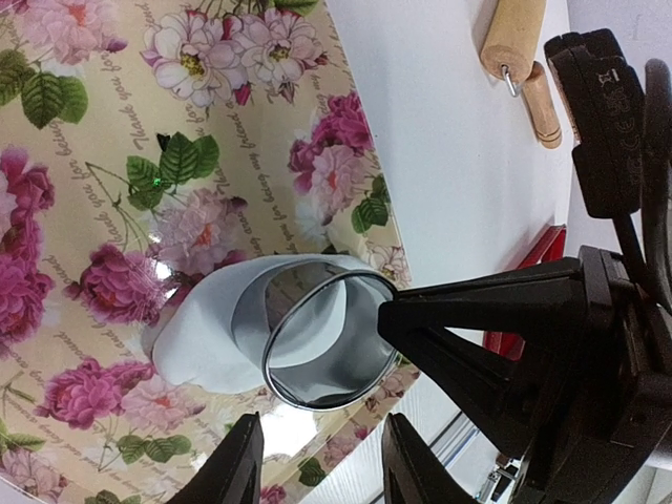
- the floral tray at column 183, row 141 sideways distance from gripper: left: 5.0 centimeters
- TCP vertical move in camera frame for the wooden rolling pin at column 509, row 47: up
- the wooden rolling pin at column 509, row 47 left-right offset from the jaws: right: 12.8 centimeters
